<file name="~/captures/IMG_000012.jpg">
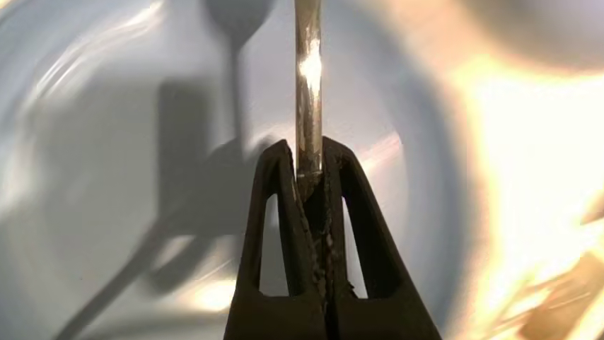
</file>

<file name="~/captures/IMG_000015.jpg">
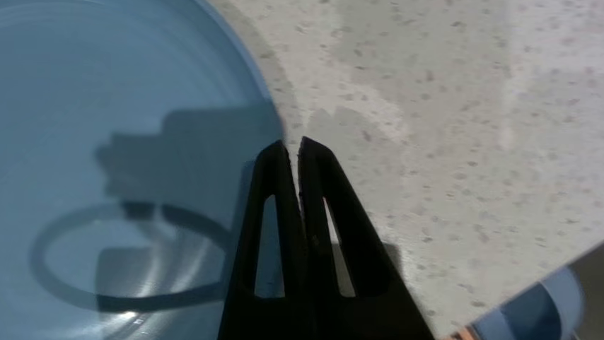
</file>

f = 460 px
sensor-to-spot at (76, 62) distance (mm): 174
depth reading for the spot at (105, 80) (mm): 174
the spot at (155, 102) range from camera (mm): 174
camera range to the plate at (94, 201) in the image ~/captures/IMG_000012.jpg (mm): 182
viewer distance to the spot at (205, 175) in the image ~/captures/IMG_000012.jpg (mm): 186
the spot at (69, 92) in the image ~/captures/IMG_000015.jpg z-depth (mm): 173
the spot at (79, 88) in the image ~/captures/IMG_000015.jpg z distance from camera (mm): 174
